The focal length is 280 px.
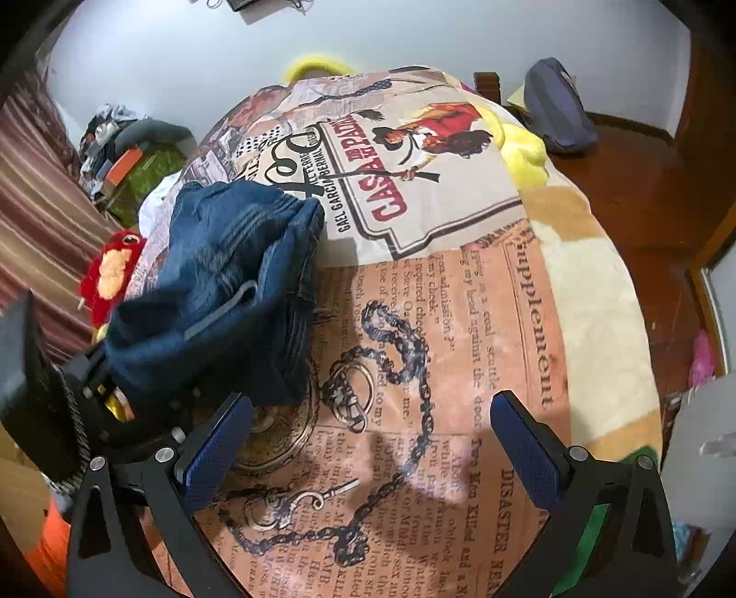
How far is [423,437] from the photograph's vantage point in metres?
0.19

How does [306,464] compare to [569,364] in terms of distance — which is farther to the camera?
[306,464]

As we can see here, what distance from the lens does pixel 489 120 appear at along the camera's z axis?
315mm

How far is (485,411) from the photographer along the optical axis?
18.6 cm

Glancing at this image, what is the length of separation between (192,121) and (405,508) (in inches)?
77.05

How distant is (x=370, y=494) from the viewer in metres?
0.18

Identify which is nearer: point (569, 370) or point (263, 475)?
point (569, 370)

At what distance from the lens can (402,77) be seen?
458mm

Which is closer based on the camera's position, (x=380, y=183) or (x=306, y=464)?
(x=306, y=464)

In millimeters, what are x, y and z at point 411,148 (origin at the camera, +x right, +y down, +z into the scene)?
(53, -212, 326)

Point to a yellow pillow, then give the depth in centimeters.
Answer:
(524, 147), 29.0 centimeters

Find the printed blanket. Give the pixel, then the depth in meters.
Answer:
(459, 321), 0.222 meters

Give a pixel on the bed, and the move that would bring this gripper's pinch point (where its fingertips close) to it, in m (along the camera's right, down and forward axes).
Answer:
[598, 294], offset (0.199, -0.050, 0.061)

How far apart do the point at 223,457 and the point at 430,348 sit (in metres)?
0.18

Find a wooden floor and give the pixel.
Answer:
(620, 185)

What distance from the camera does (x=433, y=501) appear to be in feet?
0.55

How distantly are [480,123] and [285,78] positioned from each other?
1.28m

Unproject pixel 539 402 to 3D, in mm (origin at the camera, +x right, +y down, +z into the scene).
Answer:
(122, 67, 171)

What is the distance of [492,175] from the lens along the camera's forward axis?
273mm

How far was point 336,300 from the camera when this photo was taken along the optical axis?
0.887 feet

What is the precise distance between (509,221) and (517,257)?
4.5cm
